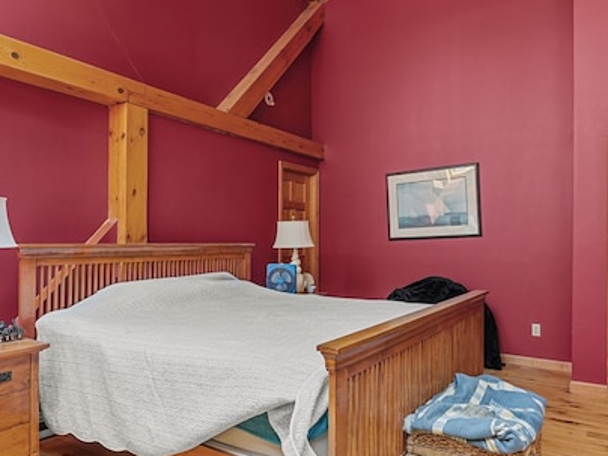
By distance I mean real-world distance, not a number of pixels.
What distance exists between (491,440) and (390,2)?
464 centimetres

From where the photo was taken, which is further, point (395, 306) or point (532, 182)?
point (532, 182)

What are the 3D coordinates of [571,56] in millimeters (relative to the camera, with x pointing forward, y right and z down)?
(4151, 2238, -1433)

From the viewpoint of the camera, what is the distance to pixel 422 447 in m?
1.85

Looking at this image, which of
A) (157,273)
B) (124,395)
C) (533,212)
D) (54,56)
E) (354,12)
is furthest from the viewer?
(354,12)

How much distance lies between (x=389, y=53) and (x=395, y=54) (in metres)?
0.07

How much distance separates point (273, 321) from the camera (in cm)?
246

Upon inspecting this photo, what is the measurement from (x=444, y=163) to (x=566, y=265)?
141 centimetres

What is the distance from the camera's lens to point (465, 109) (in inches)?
183

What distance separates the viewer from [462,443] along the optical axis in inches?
69.4

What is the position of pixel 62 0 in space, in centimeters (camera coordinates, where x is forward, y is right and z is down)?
(312, -156, -147)

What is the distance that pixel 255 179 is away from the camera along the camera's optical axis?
4.60 metres

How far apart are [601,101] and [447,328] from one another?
2.24 meters

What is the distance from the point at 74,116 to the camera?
3167 mm

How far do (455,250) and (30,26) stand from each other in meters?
3.85

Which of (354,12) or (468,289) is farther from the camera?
(354,12)

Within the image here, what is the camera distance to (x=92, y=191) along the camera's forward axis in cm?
324

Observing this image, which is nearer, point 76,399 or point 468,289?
point 76,399

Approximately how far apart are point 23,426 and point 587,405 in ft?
11.2

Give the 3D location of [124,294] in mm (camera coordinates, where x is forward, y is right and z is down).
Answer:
(2729, -1039, 385)

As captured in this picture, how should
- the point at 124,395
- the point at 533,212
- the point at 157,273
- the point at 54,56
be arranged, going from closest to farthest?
the point at 124,395
the point at 54,56
the point at 157,273
the point at 533,212

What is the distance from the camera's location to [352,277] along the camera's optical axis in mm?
5236

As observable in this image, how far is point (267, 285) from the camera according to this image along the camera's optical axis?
4.32m
